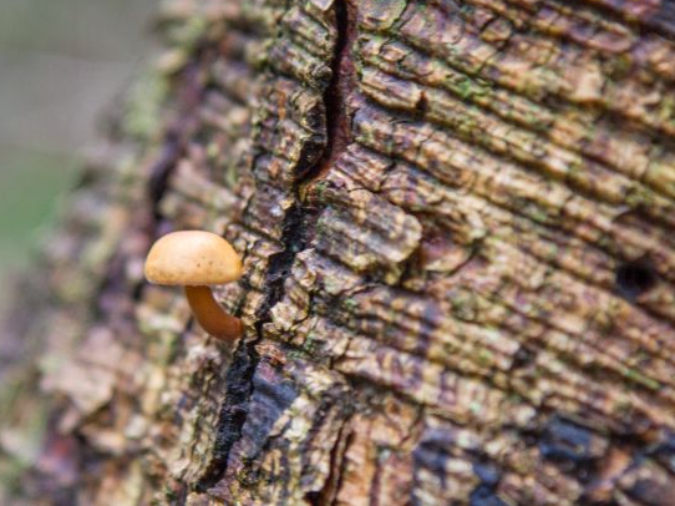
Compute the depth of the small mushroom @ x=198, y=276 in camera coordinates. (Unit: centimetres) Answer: 18.2 cm.
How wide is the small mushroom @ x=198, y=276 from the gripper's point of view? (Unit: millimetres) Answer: 11 mm.
